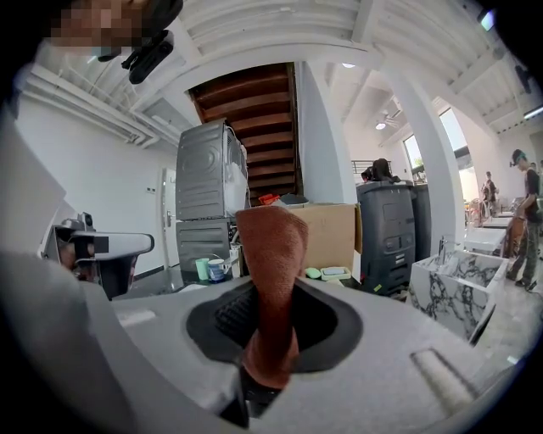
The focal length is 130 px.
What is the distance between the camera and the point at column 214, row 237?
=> about 88.1 cm
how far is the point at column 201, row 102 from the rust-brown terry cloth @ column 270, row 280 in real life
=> about 215.1 cm
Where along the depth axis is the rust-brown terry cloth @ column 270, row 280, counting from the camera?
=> about 8.2 cm
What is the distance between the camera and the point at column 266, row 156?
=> about 200.5 cm
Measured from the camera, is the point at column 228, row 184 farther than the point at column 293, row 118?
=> no
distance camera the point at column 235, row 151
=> about 110.2 cm
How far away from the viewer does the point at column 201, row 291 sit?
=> about 6.7 cm
